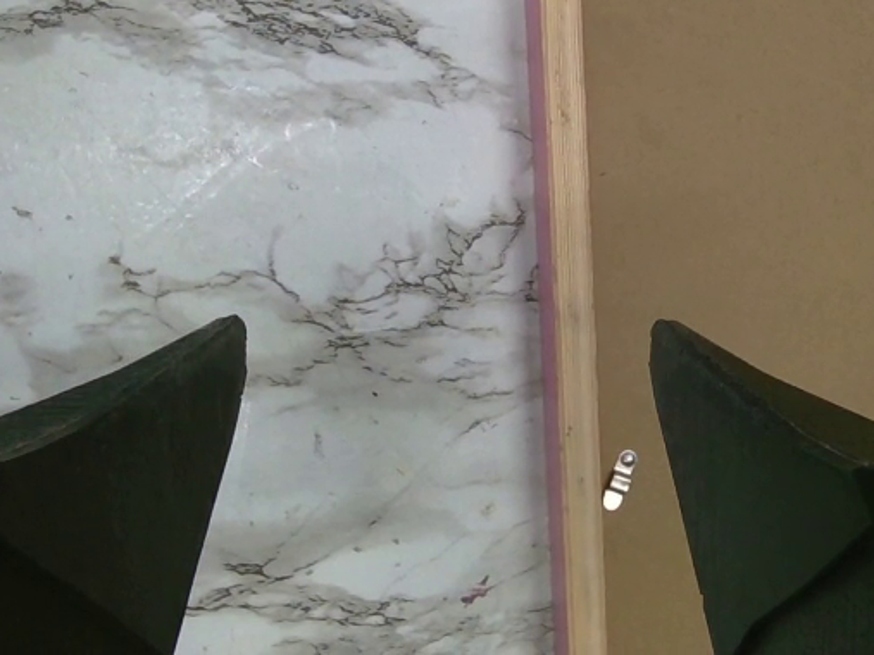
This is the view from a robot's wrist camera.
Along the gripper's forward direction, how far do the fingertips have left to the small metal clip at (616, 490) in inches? Something like 0.7 in.
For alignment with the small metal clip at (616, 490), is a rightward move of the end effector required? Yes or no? Yes
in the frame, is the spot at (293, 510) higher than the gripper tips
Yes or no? No.
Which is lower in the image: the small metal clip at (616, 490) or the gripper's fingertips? The small metal clip at (616, 490) is lower in the image.
